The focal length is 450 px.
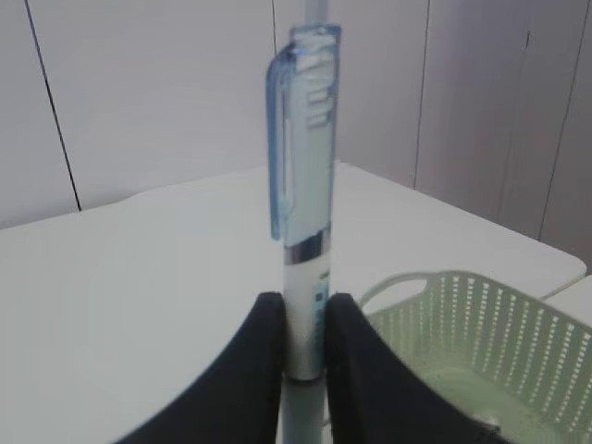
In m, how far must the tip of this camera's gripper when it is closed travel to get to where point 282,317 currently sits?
0.02

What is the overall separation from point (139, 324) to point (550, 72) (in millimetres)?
1394

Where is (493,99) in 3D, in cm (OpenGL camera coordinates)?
(54.8, 30.0, -127.7)

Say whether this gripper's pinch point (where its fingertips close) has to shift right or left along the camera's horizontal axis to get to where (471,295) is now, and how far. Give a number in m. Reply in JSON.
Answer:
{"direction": "right", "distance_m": 0.145}

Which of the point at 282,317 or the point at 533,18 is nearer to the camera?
the point at 282,317

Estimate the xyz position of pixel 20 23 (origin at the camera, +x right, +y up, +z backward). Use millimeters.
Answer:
(-400, 266, -665)

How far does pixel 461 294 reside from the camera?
390 mm

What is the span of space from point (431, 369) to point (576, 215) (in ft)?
5.09

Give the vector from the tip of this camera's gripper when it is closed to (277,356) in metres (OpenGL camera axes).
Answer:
(-0.006, -0.001, 0.021)

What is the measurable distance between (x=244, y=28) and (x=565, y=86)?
111.7 cm

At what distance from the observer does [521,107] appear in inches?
53.42

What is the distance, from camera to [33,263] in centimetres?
61.2

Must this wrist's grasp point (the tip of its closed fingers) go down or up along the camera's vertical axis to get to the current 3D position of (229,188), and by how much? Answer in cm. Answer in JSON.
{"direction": "up", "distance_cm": 6.6}

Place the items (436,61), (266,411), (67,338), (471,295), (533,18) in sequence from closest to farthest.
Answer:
(266,411) → (471,295) → (67,338) → (436,61) → (533,18)

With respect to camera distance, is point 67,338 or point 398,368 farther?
point 67,338

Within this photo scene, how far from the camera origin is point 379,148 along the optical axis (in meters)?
1.11

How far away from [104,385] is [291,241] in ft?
1.25

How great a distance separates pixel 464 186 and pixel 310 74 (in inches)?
52.72

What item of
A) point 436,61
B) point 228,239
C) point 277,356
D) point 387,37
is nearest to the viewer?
point 277,356

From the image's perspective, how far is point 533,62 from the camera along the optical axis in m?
1.32

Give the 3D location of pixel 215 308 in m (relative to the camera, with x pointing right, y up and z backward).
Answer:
(-0.090, -0.113, -0.506)

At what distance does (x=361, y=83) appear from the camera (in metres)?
1.01

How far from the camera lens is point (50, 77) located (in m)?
0.70

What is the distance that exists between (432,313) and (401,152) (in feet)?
2.64

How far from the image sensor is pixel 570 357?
330 mm

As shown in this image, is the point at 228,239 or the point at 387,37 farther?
the point at 387,37

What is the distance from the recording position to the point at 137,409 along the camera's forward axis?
15.08 inches
